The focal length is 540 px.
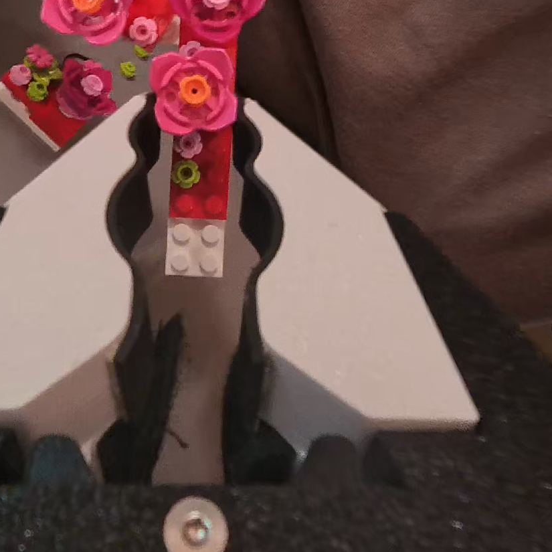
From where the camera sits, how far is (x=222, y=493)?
0.058 metres

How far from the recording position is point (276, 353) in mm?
75

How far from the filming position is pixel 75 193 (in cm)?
9.2

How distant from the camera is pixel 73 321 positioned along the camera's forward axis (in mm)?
74

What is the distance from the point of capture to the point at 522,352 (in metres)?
0.081

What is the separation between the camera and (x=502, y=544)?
0.064 metres

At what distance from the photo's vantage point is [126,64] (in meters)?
0.224

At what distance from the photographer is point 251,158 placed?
113 mm
